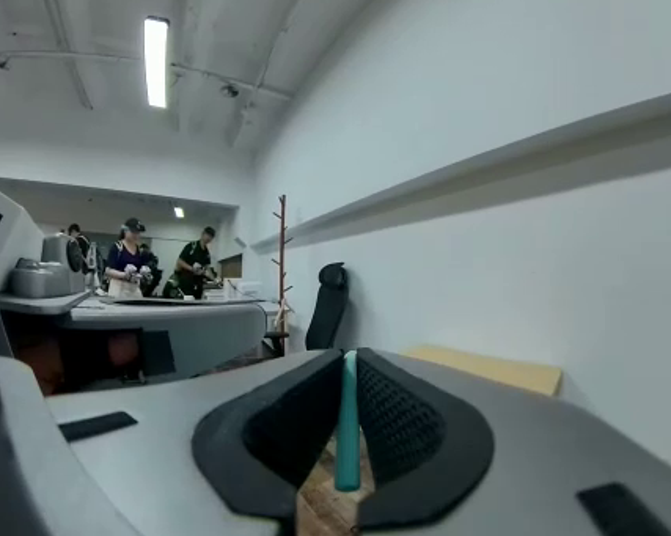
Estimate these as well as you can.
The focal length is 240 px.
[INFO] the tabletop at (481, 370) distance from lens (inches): 28.7
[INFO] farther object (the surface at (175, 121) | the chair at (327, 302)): surface at (175, 121)
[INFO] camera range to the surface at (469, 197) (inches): 35.5
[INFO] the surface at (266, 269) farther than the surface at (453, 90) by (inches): 88.5
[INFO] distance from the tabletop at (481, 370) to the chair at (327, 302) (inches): 41.0
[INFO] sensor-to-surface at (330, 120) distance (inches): 62.2
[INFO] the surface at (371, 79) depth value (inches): 46.7
